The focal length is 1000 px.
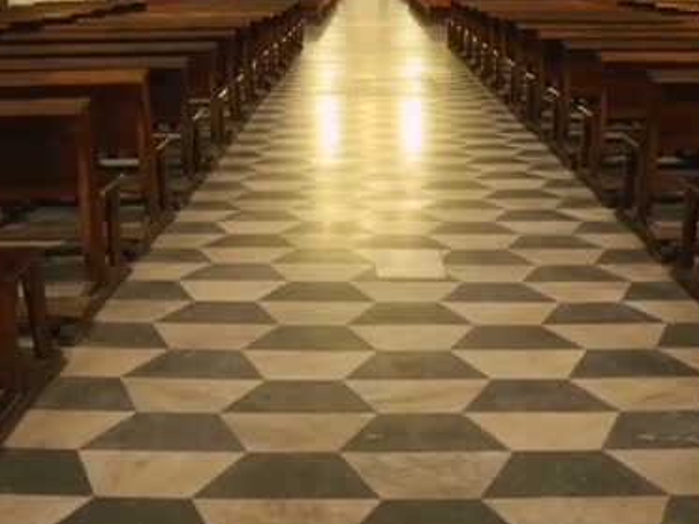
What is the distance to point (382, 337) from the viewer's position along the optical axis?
13.6 ft

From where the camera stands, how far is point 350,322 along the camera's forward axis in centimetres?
433

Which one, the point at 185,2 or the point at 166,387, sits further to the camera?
the point at 185,2

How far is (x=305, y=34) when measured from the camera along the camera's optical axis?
2078 cm

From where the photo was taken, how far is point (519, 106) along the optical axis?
1022 centimetres

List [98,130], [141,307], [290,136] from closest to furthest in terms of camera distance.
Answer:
[141,307]
[98,130]
[290,136]

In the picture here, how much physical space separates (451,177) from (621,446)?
4.18 meters

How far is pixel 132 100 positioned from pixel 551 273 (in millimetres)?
2404

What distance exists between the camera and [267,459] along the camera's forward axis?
3137 mm

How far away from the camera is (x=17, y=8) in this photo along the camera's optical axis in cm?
1390

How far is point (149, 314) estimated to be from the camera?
4.44m

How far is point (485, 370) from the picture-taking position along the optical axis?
3840 millimetres

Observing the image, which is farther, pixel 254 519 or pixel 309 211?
pixel 309 211

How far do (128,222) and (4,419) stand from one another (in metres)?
2.78

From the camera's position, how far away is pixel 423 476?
304 centimetres

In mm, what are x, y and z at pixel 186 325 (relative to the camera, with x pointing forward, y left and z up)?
(4296, 701, -276)

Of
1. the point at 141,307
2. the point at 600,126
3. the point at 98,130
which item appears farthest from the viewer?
the point at 600,126

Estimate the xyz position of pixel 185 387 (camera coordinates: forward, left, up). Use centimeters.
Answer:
(367, 61, -46)

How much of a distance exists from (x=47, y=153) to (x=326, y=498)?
2312 mm

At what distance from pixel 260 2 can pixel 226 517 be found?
46.7 feet

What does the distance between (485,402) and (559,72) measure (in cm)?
546

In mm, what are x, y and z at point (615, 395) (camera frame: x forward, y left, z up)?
(3628, -948, -477)

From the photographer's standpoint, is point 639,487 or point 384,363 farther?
point 384,363
